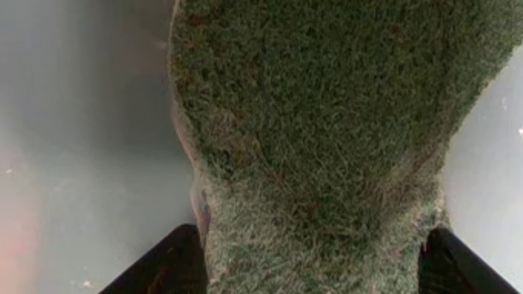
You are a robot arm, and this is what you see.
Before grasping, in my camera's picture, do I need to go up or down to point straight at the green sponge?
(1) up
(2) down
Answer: (1)
